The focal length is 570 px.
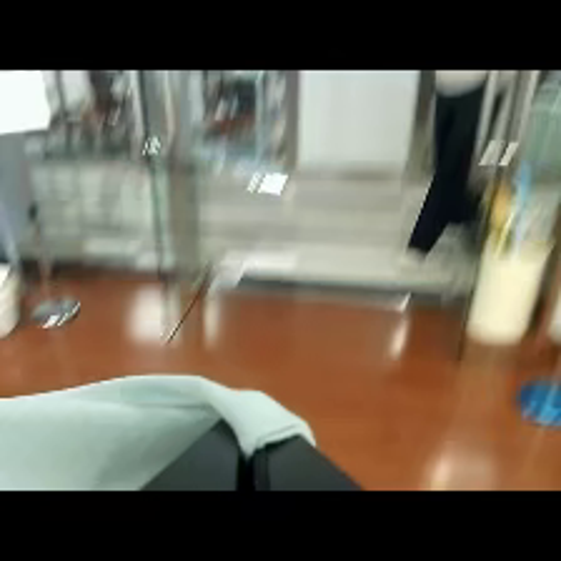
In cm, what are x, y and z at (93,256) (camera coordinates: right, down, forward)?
(-57.4, -21.1, 220.3)

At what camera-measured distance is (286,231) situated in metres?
2.053

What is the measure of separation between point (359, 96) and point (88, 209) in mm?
1026

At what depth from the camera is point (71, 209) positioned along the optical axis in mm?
2116

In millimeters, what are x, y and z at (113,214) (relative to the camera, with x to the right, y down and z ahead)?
(-476, -359, 2109)

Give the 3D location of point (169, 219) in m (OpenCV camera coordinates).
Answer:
(-0.270, -0.336, 2.081)

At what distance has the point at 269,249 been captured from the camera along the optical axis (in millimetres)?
2099

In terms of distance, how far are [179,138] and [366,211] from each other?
68.3cm

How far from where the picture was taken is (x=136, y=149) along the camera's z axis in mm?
1962

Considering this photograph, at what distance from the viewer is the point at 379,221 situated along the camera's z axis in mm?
1966

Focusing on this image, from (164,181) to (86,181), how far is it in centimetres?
28.6

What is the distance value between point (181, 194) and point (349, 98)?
2.125ft

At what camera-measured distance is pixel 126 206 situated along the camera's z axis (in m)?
2.085

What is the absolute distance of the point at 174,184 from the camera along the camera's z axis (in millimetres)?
2013

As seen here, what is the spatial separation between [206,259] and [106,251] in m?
0.385

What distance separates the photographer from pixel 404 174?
187.0cm

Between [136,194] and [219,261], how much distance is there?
38.7cm

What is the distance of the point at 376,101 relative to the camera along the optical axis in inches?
70.05
